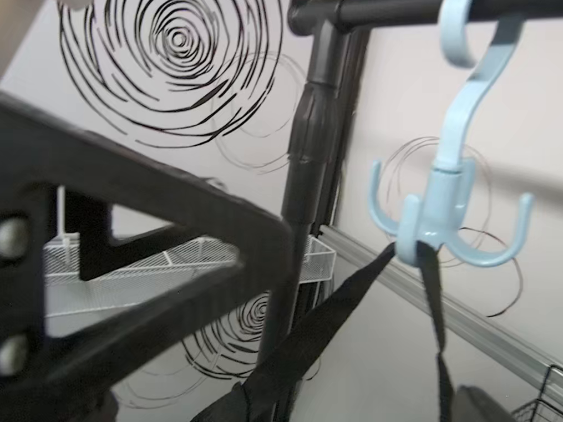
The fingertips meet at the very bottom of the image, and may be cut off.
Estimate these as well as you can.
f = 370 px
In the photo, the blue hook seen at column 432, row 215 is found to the right of the gripper.
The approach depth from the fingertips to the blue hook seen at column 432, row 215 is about 0.09 m.
